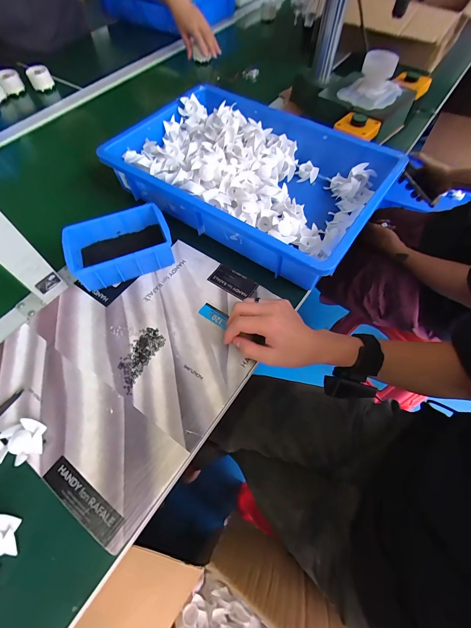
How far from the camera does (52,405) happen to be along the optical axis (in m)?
0.34

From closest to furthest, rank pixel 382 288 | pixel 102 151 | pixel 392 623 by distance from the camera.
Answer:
pixel 392 623, pixel 102 151, pixel 382 288

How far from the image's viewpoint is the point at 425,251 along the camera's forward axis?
59.4cm

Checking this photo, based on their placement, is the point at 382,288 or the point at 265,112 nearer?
the point at 265,112

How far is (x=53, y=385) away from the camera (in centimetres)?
35.6

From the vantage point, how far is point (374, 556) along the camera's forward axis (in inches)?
13.58

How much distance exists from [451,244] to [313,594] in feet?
2.14

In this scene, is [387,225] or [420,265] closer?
[420,265]

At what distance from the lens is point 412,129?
2.329 feet

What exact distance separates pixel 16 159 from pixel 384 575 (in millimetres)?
1040

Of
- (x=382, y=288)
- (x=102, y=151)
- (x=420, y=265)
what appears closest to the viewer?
(x=102, y=151)

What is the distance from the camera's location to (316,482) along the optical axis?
0.43 metres

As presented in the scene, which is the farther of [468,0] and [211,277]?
[468,0]

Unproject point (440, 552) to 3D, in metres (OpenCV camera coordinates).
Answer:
(0.221, 0.257, 0.302)

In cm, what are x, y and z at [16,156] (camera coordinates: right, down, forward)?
(-52.8, -37.9, 67.5)

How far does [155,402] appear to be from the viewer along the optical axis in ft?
1.12

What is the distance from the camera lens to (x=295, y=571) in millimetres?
433

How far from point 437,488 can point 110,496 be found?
373mm

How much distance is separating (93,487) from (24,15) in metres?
1.30

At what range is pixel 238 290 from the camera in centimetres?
42.3

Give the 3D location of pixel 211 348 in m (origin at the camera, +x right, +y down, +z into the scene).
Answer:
(-0.032, 0.047, 0.376)

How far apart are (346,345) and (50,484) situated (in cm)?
37.6

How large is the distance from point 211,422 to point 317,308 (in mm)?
904
